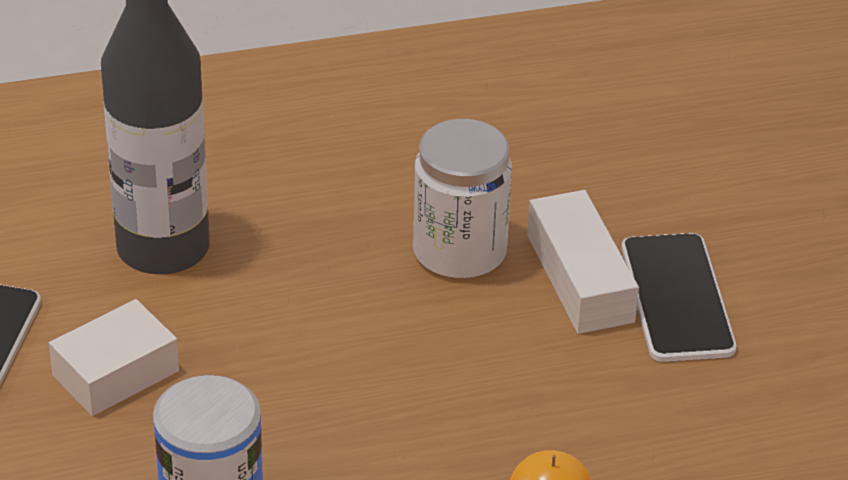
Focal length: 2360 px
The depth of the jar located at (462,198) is 1.8m.
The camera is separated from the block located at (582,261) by 1.9m.
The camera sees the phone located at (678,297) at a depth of 1.9m.
